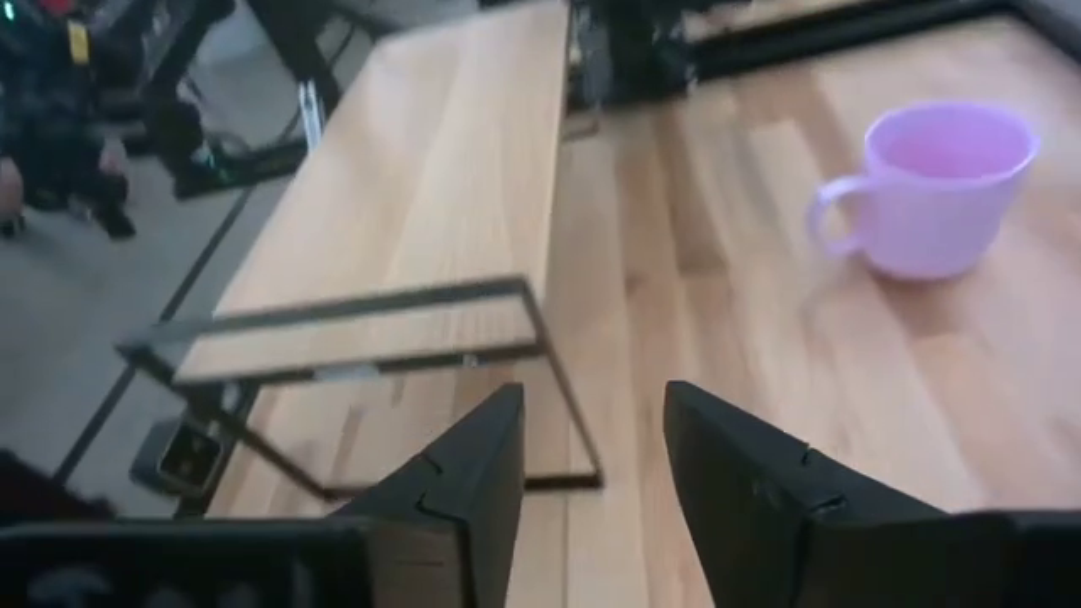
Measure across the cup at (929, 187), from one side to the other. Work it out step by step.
Physical size ≈ 8.8 cm
Edges: (865, 152), (999, 225)
Apparent size = √((999 − 865)² + (225 − 152)²) = 153 px
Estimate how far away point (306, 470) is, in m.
0.402
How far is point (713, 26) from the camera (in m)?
0.653
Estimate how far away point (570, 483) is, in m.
0.343
